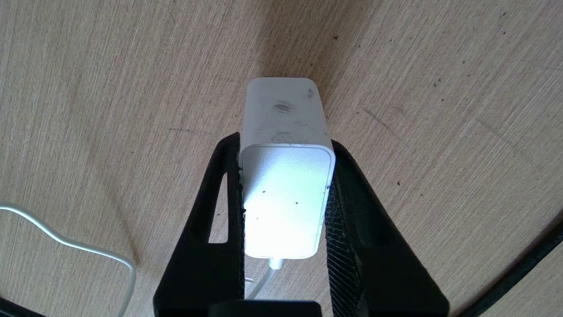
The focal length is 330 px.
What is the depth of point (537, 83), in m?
0.139
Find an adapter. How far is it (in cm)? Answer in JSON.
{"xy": [281, 195], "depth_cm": 10.9}
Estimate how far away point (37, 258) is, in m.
0.189
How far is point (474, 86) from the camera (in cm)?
13.9
